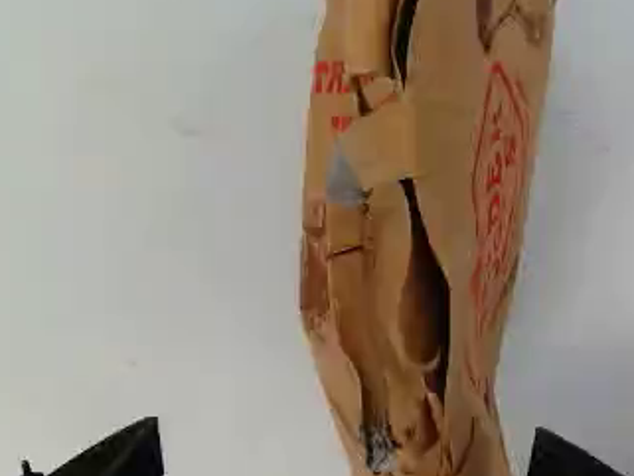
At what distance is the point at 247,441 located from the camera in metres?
0.507

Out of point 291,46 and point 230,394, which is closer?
point 291,46

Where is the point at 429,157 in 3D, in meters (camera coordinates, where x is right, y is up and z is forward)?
(0.034, 0.024, 0.147)

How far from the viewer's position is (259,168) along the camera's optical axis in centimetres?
46.4

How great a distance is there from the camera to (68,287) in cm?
49.7

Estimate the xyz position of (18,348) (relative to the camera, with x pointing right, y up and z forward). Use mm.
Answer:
(-322, -120, 512)

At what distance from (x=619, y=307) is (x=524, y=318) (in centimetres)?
9.3

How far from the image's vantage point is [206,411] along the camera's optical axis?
506mm

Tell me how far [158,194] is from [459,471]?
0.402 metres

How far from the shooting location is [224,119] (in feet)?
1.511

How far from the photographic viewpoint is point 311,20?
1.460ft

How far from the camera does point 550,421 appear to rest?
0.470m

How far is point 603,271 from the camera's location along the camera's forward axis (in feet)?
1.466

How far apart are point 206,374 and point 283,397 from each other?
0.087 m

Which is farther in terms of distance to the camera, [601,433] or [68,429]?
[68,429]

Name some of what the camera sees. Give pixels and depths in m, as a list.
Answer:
- crumpled bag [455,295]: 0.153 m

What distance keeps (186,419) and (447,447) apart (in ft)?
1.413
